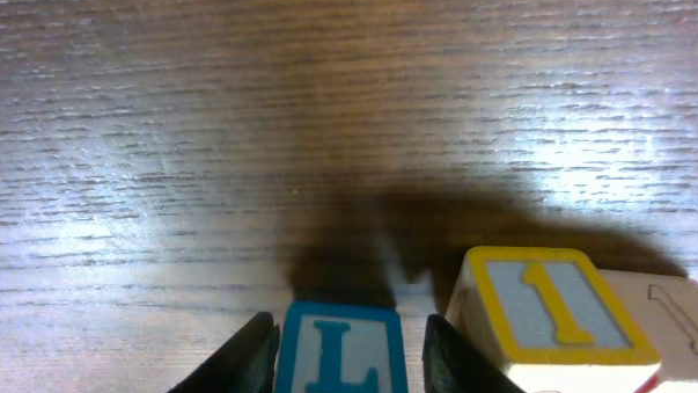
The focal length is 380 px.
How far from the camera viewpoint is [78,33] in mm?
63

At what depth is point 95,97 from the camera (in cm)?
7.0

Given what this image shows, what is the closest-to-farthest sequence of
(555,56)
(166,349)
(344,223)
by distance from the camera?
(555,56) < (344,223) < (166,349)

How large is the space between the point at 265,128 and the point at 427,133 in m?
0.032

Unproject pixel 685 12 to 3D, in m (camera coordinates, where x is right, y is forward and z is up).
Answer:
(0.056, 0.062, 0.031)

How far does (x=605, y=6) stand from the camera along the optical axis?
0.202 feet

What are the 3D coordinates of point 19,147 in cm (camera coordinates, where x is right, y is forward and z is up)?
(-6.7, 7.6, 1.0)

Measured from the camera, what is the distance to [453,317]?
0.309 ft

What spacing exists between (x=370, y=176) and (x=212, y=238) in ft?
0.136

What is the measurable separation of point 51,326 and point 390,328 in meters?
0.100

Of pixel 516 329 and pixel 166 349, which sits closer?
pixel 516 329

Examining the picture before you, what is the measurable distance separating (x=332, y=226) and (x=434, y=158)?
0.092ft

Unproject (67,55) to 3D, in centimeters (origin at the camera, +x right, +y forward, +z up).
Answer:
(-5.0, 6.5, 2.5)

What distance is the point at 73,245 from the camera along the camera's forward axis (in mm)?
91

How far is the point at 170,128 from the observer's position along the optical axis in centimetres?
7.4

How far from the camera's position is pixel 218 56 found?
0.215 ft

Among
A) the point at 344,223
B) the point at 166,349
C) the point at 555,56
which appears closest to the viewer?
the point at 555,56

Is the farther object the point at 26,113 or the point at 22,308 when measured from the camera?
the point at 22,308

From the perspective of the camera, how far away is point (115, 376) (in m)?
0.126

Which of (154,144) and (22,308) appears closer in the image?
(154,144)

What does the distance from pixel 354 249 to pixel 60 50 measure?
7.0 cm

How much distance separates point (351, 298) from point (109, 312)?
69 mm

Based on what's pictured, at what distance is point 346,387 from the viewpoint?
8.1 cm
